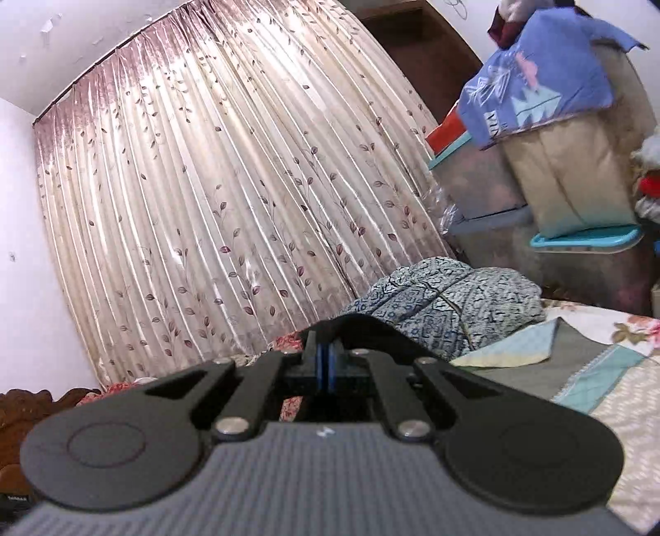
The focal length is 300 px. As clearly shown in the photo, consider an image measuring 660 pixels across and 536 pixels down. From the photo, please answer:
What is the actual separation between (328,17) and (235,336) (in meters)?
1.769

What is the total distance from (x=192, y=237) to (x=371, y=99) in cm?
106.4

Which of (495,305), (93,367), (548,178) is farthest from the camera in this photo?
(93,367)

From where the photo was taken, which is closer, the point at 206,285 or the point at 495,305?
the point at 495,305

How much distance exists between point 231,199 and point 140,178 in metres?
0.524

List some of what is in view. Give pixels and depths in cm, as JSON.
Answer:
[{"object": "curtain", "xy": [227, 206], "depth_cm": 130.9}]

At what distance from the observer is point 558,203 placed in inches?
20.49

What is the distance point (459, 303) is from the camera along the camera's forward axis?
0.703 m

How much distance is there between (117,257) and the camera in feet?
4.321

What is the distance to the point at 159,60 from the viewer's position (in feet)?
4.247

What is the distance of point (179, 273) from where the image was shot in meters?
1.300

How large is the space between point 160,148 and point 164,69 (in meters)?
0.521

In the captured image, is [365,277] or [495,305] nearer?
[495,305]

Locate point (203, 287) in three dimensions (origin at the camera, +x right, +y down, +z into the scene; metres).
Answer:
(-0.522, 0.103, 1.299)

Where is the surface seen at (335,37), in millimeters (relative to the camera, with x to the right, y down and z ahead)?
(74, -1221, 1318)

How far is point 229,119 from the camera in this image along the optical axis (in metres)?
1.304

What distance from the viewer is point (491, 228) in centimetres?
88.7

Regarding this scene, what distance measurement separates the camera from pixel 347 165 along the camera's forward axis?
1.312 metres
